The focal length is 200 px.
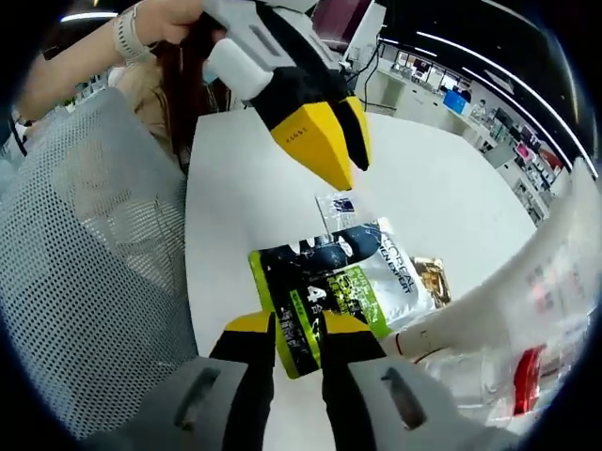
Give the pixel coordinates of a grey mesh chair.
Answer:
(85, 263)

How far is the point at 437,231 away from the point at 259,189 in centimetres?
24.9

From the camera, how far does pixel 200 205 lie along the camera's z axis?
205 mm

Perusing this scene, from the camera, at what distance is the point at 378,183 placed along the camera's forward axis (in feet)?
0.89

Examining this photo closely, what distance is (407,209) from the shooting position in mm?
247

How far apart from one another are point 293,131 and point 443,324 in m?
0.12

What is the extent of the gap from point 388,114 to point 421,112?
0.74 m

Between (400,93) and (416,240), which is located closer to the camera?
(416,240)

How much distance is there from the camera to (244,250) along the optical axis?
0.588ft

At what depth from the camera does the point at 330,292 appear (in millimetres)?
162

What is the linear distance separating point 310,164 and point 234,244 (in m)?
0.12

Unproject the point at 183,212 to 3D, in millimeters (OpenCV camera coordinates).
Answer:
(-135, -15, 206)

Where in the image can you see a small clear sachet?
(336, 206)

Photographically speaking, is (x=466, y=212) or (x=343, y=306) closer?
(x=343, y=306)

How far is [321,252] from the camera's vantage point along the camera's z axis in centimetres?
18.6

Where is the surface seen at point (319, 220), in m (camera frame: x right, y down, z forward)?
(0.022, -0.006, 0.213)

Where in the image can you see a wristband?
[125, 37]

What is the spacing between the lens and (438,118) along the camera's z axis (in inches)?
66.34

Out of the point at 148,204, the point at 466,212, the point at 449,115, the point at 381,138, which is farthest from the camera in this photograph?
the point at 449,115

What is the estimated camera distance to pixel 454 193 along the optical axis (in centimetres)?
30.6
